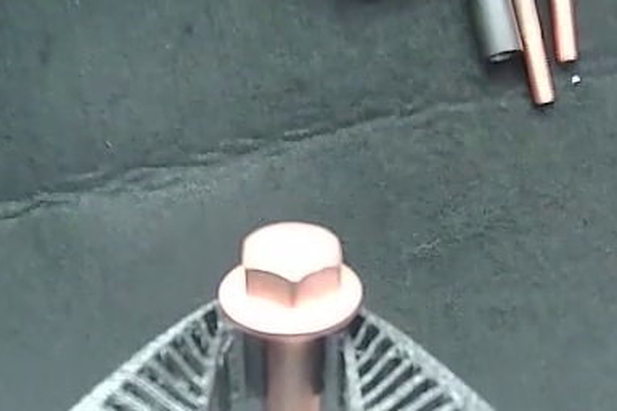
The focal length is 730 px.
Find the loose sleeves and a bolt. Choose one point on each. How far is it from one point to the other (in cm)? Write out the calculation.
Loose sleeves: at (494, 12), depth ≈ 31.2 cm
Bolt: at (290, 280), depth ≈ 11.2 cm
Gap across the image ≈ 11.6 cm
Depth gap = 31.2 - 11.2 = 20.0 cm
Total distance = √(gap across the image² + depth gap²) = √(11.6² + 20.0²) = 23.1 cm
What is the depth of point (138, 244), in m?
0.32
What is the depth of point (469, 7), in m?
0.32
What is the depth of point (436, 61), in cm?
32.2
